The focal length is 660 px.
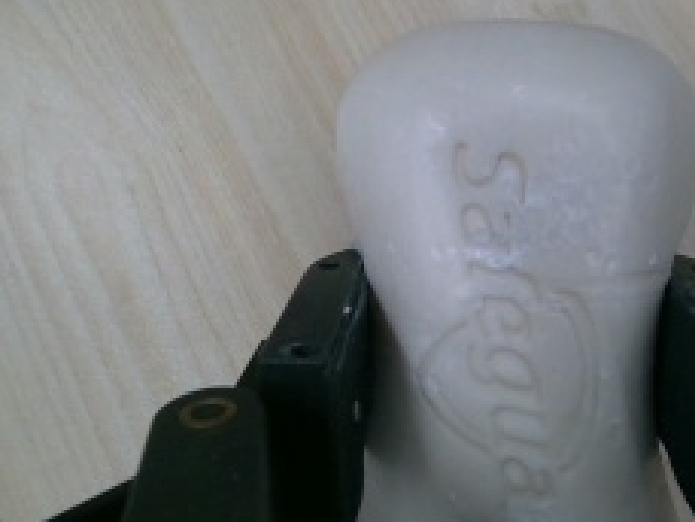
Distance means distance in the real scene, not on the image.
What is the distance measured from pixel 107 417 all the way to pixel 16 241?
0.143 ft

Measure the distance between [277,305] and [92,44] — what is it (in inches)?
2.89

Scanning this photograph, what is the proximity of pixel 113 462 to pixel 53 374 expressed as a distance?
0.075 ft

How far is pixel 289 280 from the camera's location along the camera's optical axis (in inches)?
5.78

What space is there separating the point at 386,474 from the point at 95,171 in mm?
105

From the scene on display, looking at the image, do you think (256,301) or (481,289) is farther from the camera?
(256,301)

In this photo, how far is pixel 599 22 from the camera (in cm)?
14.4

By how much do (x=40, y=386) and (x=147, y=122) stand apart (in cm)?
6.1

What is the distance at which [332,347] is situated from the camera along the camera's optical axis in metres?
0.073

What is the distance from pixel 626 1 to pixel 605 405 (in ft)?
0.366

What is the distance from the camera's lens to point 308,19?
15.3 centimetres

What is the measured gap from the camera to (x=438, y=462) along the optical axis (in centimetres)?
7.5

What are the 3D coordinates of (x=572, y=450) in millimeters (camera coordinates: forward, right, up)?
(71, 25, -21)

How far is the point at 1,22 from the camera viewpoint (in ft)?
0.527

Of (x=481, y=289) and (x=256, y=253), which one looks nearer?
(x=481, y=289)

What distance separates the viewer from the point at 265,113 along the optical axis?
15.1 centimetres

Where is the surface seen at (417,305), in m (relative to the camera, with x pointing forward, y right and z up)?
(0.076, 0.008, -0.005)

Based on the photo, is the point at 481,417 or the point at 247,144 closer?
the point at 481,417

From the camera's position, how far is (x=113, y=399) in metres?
0.148

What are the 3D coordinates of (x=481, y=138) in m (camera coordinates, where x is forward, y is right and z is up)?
(0.071, 0.015, 0.014)

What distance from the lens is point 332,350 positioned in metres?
0.073
